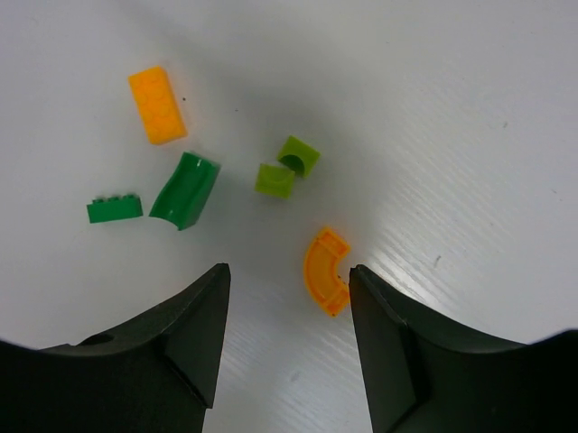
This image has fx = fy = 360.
The depth of the orange curved lego at (328, 248) is 170 mm.
With the gripper as reference, the orange curved lego at (328, 248) sits to the right.
